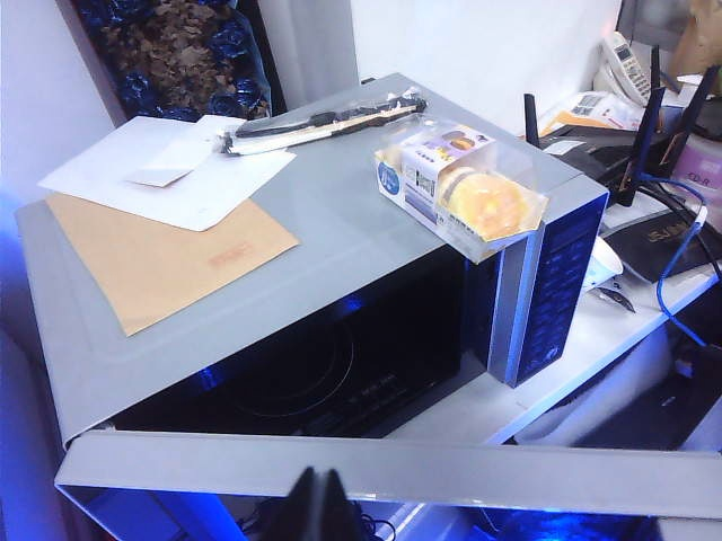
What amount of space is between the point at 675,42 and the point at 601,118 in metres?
0.334

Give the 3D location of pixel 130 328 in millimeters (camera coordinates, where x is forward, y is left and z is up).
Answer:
(366, 171, -40)

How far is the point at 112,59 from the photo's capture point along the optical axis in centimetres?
61.7

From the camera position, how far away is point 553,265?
1.525ft

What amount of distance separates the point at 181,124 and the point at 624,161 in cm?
61.5

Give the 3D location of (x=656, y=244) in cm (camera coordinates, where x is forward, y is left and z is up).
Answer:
(70.8, -39.2, 3.8)

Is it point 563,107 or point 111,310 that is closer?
point 111,310

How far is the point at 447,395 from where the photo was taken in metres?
0.595

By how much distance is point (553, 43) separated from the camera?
933 mm

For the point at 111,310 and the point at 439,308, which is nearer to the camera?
the point at 111,310

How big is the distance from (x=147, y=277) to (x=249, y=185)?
0.431 ft

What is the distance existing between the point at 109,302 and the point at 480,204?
0.283 meters

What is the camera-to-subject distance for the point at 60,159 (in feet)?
2.395

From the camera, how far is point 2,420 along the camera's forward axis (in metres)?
0.623

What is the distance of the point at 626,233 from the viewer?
719 mm

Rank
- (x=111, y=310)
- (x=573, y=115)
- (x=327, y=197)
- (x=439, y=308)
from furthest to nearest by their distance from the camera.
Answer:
(x=573, y=115) > (x=439, y=308) > (x=327, y=197) > (x=111, y=310)

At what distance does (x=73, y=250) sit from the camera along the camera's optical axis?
0.433 meters

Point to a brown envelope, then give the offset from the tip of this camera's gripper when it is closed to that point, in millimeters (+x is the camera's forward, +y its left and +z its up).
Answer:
(159,265), offset (316, 159, 43)
